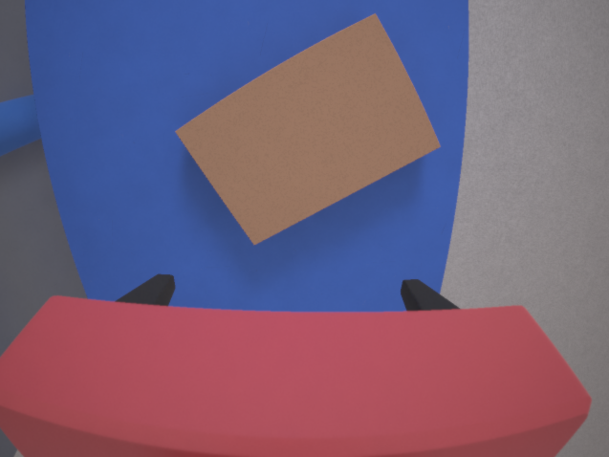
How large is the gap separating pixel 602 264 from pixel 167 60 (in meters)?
1.817

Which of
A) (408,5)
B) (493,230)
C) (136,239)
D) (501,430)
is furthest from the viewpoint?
(493,230)

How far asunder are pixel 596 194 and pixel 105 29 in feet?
5.264

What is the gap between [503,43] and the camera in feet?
2.916

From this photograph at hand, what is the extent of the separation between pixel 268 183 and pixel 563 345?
189.9 cm

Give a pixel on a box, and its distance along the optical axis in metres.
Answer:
[311,130], 0.341 metres

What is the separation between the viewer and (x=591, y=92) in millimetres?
942

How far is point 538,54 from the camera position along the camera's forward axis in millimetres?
897

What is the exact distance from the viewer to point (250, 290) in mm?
478

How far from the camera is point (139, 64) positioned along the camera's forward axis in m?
0.344

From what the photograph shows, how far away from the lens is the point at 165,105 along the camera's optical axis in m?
0.367

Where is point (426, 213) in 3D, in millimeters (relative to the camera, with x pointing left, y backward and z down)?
(-154, -436, -18)

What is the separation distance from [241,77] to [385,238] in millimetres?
259

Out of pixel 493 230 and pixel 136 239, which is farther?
pixel 493 230

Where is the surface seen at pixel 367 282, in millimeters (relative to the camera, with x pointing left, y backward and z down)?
(-85, -478, 72)

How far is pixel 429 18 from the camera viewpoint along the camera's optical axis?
33.3 centimetres

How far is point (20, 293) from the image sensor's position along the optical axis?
49.2 centimetres

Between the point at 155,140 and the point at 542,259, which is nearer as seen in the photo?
the point at 155,140
